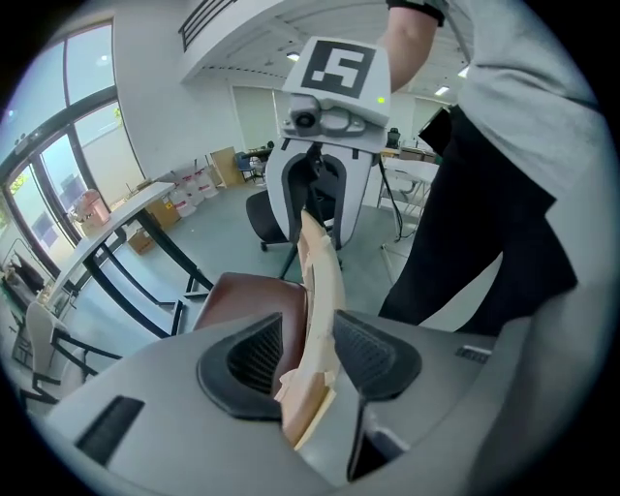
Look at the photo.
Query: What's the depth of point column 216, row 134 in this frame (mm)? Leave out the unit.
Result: 2397
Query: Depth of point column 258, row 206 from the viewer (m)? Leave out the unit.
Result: 0.830
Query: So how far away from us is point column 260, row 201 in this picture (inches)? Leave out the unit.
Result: 33.3
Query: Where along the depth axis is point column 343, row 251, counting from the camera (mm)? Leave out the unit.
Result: 1094
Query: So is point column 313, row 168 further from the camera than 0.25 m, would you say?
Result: nope
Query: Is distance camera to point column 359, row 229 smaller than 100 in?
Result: yep
